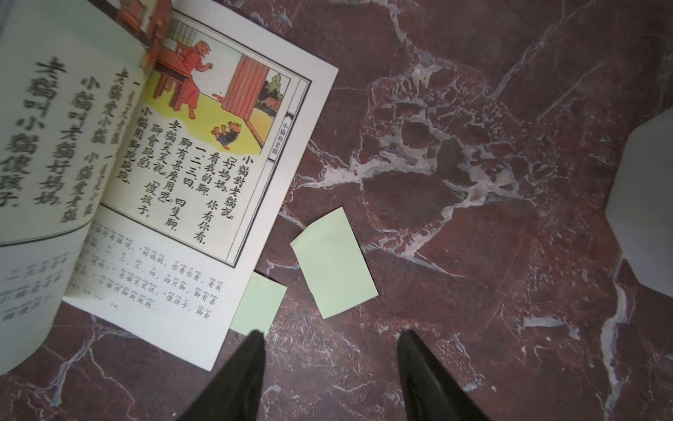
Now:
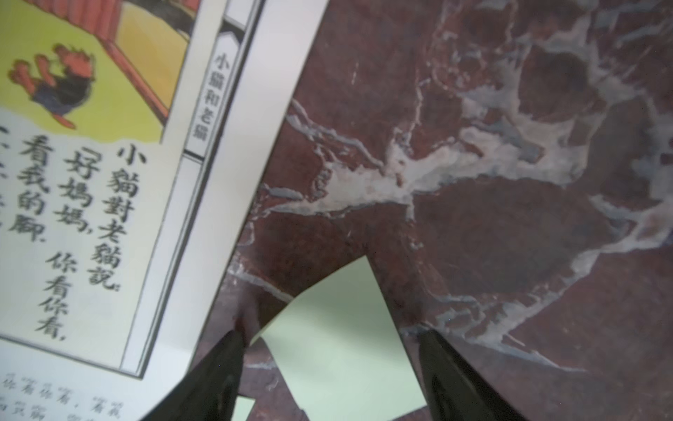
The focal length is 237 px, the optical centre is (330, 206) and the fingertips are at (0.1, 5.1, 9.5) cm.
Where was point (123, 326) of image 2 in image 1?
[231, 237]
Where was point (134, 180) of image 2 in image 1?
[247, 170]
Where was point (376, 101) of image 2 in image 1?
[344, 141]
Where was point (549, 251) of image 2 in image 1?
[429, 206]
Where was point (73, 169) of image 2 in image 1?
[225, 165]
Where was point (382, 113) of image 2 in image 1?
[346, 145]
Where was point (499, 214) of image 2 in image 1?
[401, 188]
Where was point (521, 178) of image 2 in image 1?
[409, 171]
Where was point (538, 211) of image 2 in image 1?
[419, 187]
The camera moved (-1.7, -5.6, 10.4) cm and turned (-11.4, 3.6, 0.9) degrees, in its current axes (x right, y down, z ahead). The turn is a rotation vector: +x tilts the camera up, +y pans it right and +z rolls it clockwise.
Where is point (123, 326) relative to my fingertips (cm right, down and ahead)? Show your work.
Same point in image 1: (231, 237)
Lens distortion: small
With the camera's turn undone = (231, 237) rotated by (11.4, -3.6, -0.9) degrees = (214, 192)
Parallax in y = 192 − 326 = -134 px
Pixels from centre = 192 − 206 = -14 px
Depth = (focal length × move down − pixels from centre × move ahead) ÷ parallax = (237 × (-5.6) − (-14) × 10.4) ÷ (-134) = (-1327.2 − (-145.6)) ÷ (-134) = -1181.6 ÷ (-134) = 8.8 cm
Right of the camera ≈ -7.7 cm
Down from the camera ≈ 4.2 cm
Offset = (right, down, depth) − fingertips = (-7.7, 4.2, 8.8) − (0.1, 5.1, 9.5) = (-7.8, -0.9, -0.7) cm
If I closed now, would that point be between the fingertips? no
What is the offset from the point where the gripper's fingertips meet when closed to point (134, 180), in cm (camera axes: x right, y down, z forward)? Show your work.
Same point in image 1: (247, 170)
Lens distortion: small
With the camera's turn undone = (247, 170) rotated by (11.4, -3.6, -0.9) degrees = (224, 120)
Parallax in x = 224 − 134 = 90 px
Pixels from centre = 224 − 330 = -106 px
Depth = (focal length × move right − pixels from centre × move ahead) ÷ parallax = (237 × (-1.7) − (-106) × 10.4) ÷ 90 = (-402.9 − (-1102.4)) ÷ 90 = 699.5 ÷ 90 = 7.8 cm
Right of the camera = (x − centre x) × depth ÷ focal length = (134 − 330) × 7.8 ÷ 237 = -6.5 cm
Down from the camera = (y − centre y) × depth ÷ focal length = (180 − 206) × 7.8 ÷ 237 = -0.9 cm
Offset = (right, down, depth) − fingertips = (-6.5, -0.9, 7.8) − (0.1, 5.1, 9.5) = (-6.6, -6.0, -1.7) cm
If I closed now, would that point be between the fingertips? no
